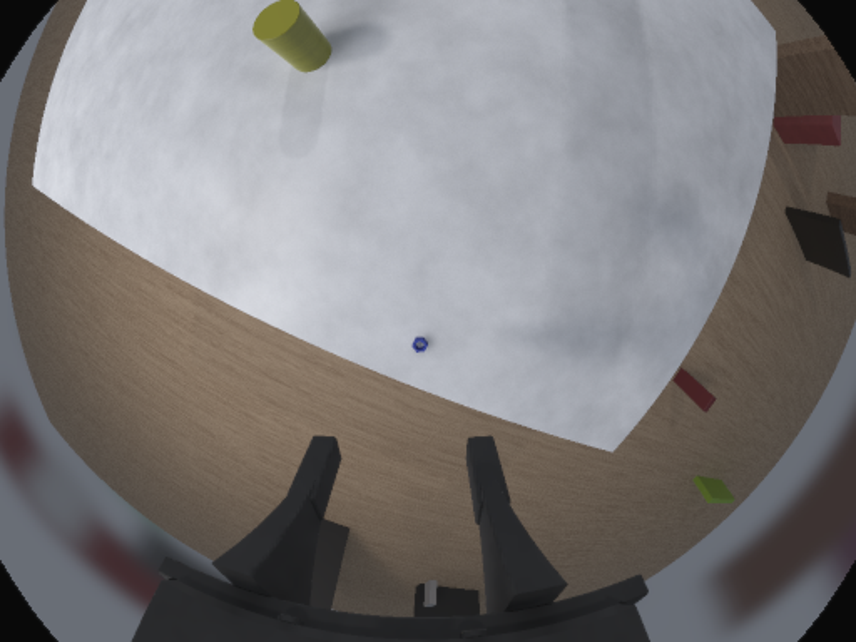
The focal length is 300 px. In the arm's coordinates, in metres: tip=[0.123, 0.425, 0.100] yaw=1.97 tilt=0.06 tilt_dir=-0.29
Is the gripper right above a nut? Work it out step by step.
Nut: at (418, 348)
Spot straight below the gripper: (420, 322)
Offset right in the picture ≈ -0.001 m
Offset up in the picture ≈ -0.019 m
Picture right, in the arm's axes = (cos(yaw), sin(yaw)) = (cos(1.97), sin(1.97)) = (-0.389, 0.921)
Picture up, in the arm's axes = (-sin(yaw), cos(yaw)) = (-0.921, -0.389)
Move = offset right * picture right + offset up * picture up = -0.001 * (-0.389, 0.921) + (-0.019) * (-0.921, -0.389) = (0.018, 0.006) m
Target = tip + move = (0.123, 0.425) + (0.018, 0.006) = (0.141, 0.431) m
Length of the move = sqrt(0.018^2 + 0.006^2) = 0.019 m
Lined up (within 0.02 m)? 0.019 < 0.02, so yes
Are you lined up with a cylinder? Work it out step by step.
Cylinder: at (293, 35)
Spot straight below the gripper: (420, 322)
Offset right in the picture ≈ -0.060 m
Offset up in the picture ≈ 0.184 m
Picture right, in the arm's axes = (cos(yaw), sin(yaw)) = (cos(1.97), sin(1.97)) = (-0.389, 0.921)
Picture up, in the arm's axes = (-sin(yaw), cos(yaw)) = (-0.921, -0.389)
Move = offset right * picture right + offset up * picture up = -0.060 * (-0.389, 0.921) + 0.184 * (-0.921, -0.389) = (-0.146, -0.127) m
Target = tip + move = (0.123, 0.425) + (-0.146, -0.127) = (-0.023, 0.298) m
Length of the move = sqrt((-0.146)^2 + (-0.127)^2) = 0.194 m
Lined up (within 0.02 m)? 0.194 >= 0.02, so no
